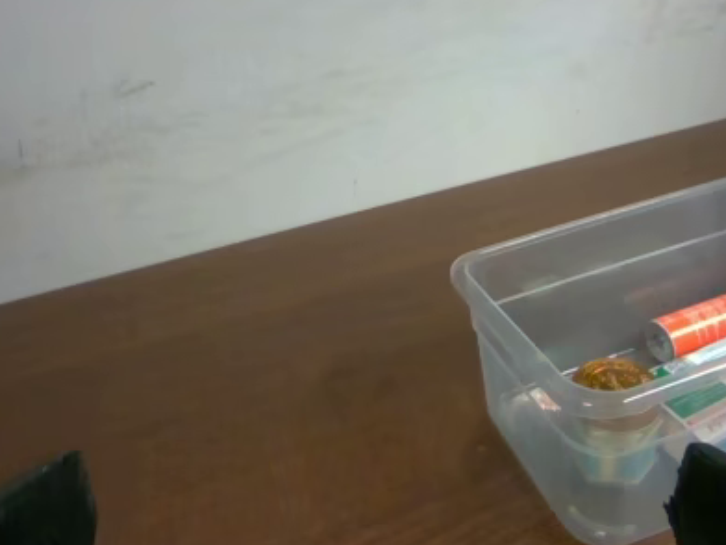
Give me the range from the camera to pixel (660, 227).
Somewhere near 34.9 centimeters.
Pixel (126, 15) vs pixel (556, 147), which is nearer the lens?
Pretty sure it's pixel (126, 15).
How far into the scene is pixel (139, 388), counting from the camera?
Looks like 43.8 centimeters.
